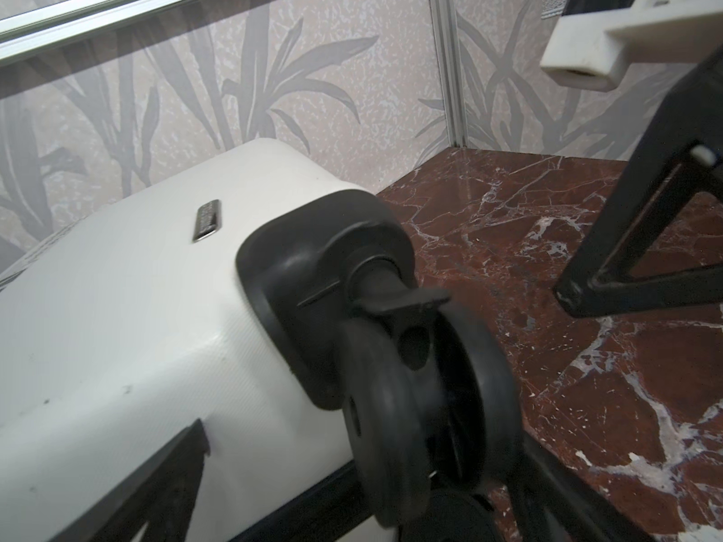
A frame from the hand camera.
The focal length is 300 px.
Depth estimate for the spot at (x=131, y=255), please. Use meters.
0.168 m.
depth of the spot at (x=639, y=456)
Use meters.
0.209 m.
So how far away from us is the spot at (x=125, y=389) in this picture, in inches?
3.6 in.
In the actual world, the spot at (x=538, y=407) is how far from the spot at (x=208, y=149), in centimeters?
55.1 cm.
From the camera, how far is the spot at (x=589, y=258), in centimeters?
12.3 cm.
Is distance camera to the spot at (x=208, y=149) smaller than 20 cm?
No.
